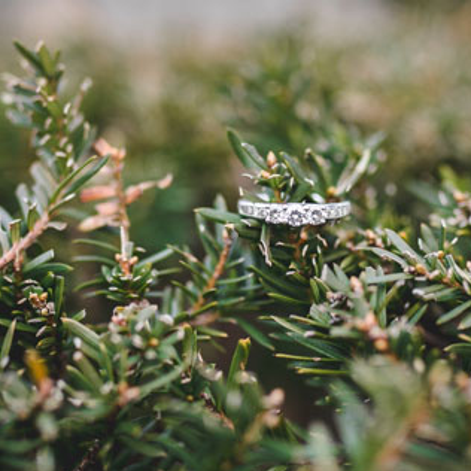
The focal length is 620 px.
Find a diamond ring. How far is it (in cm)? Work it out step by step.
Position in the image: (294, 212)
Endpoints: (239, 210), (349, 213)
Span in the image = sqrt((349 - 239)^2 + (213 - 210)^2) = 110 px
Real span: about 1.9 cm
Depth = focal length * real span / span in the image = 620 * 1.9 / 110 = 10.7 cm
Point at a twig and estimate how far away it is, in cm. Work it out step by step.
Position in the image: (216, 269)
Endpoints: (193, 312), (231, 227)
Span in the image = sqrt((231 - 193)^2 + (312 - 227)^2) = 93 px
Real span: about 1.8 cm
Depth = focal length * real span / span in the image = 620 * 1.8 / 93 = 12.0 cm
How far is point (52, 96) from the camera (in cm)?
11.7
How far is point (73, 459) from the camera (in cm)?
10.6
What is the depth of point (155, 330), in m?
0.103
